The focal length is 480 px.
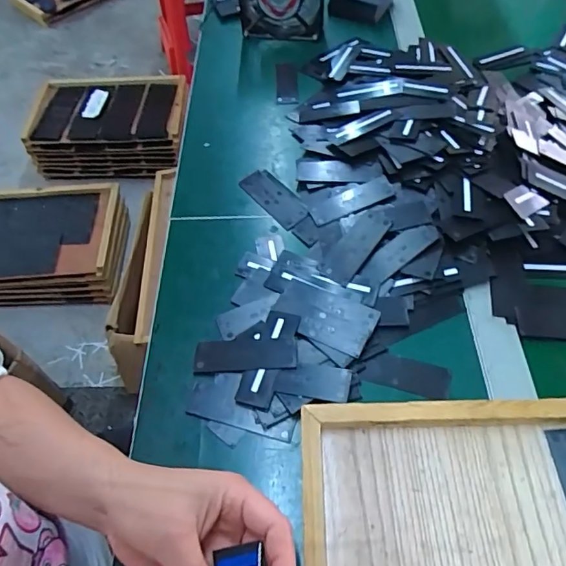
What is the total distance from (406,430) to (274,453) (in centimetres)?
10.8

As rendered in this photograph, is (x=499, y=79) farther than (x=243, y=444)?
Yes

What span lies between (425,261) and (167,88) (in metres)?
1.390

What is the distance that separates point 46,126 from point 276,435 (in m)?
1.552

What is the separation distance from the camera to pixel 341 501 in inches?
14.42

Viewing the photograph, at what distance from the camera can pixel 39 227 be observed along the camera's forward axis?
133.9 cm

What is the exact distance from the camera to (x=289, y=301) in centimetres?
46.8

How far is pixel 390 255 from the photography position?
1.575 feet

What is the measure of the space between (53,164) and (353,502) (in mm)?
1516

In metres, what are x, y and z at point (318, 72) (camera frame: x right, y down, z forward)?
(0.051, -0.297, 0.681)

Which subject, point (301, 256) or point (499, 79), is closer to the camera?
point (301, 256)

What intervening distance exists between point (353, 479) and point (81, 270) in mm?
1073

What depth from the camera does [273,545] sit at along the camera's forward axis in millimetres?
283

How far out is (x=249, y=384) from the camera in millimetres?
414

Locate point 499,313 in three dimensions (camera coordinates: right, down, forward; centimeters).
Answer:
(20.6, 2.9, 45.7)

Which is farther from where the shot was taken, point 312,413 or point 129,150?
point 129,150

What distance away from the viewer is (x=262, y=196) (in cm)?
55.5

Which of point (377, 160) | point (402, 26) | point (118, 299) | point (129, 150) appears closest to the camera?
point (377, 160)

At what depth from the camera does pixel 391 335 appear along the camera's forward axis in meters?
0.441

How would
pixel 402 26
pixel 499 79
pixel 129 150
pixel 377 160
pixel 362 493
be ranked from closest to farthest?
pixel 362 493 → pixel 377 160 → pixel 499 79 → pixel 402 26 → pixel 129 150

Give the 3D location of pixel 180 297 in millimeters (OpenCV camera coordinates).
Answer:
(-102, 15, 482)

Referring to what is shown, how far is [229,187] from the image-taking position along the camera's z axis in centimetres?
57.3

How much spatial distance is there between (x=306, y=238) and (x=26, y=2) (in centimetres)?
244.2
